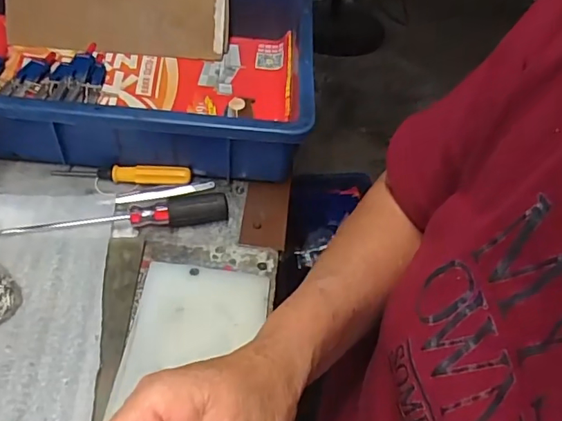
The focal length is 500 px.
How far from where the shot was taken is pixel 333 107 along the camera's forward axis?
174.6 cm

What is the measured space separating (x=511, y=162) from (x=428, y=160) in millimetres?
89

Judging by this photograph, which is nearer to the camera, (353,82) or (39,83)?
(39,83)

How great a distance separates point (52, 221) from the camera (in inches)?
15.88

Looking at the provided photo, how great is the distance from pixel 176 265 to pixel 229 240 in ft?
0.170

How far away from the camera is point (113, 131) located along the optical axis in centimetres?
41.2

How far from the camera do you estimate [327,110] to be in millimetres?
1729

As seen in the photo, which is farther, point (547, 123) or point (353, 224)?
point (353, 224)

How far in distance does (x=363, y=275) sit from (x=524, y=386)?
0.125 metres

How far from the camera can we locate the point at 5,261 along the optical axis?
37.5 centimetres

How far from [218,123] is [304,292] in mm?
172

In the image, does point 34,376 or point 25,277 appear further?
point 25,277

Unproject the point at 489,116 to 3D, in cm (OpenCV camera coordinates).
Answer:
(9.9, -4.5, 24.1)

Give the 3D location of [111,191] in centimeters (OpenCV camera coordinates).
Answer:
(-14.9, -1.7, 44.0)

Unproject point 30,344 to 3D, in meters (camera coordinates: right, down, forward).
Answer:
(-0.168, 0.090, 0.336)

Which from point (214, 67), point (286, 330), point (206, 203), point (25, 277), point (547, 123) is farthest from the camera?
point (214, 67)

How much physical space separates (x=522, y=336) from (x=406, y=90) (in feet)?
5.676

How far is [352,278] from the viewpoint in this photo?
304mm

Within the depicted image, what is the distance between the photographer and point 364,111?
1752 millimetres

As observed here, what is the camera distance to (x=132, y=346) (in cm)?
33.2

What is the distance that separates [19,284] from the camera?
14.37 inches

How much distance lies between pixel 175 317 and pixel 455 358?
0.650 feet

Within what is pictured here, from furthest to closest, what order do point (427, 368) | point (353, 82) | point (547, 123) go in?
point (353, 82)
point (427, 368)
point (547, 123)
